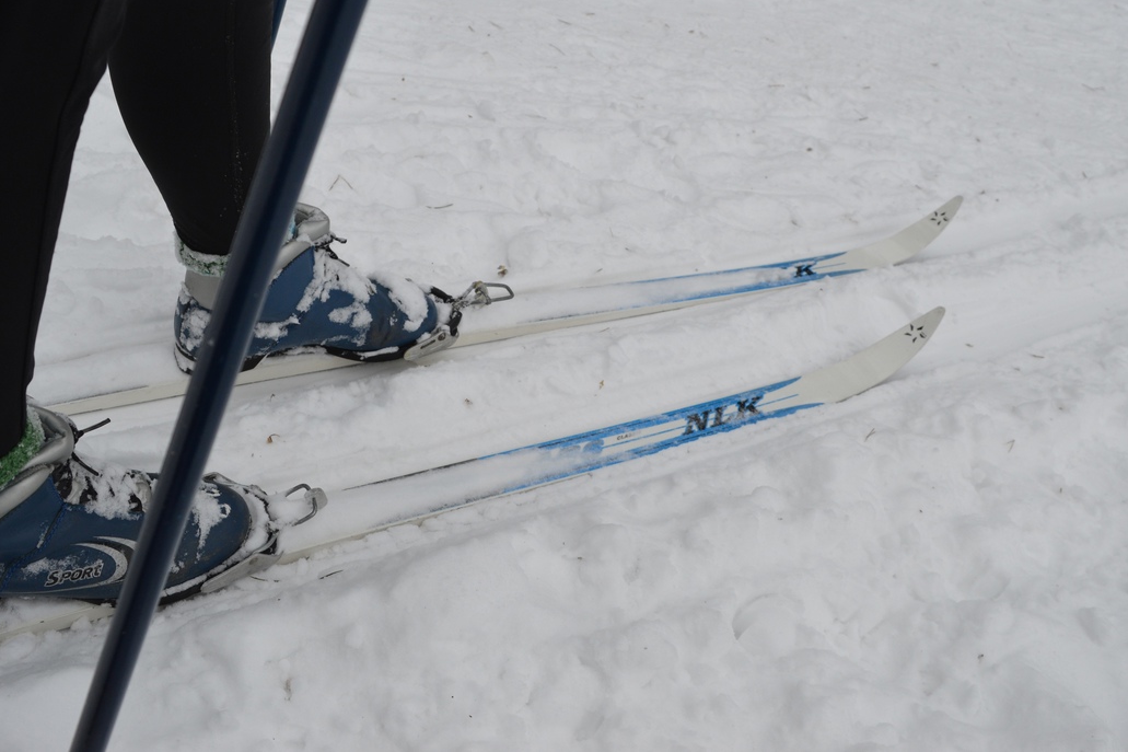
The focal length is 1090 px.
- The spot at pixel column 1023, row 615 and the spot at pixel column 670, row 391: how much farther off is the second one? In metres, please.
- 0.22m
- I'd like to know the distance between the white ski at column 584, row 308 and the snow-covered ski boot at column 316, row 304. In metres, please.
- 0.35m
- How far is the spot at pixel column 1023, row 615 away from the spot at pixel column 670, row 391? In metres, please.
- 0.41m
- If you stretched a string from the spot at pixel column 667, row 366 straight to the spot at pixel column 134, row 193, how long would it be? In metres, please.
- 0.66m
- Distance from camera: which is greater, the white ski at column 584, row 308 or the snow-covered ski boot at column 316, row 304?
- the white ski
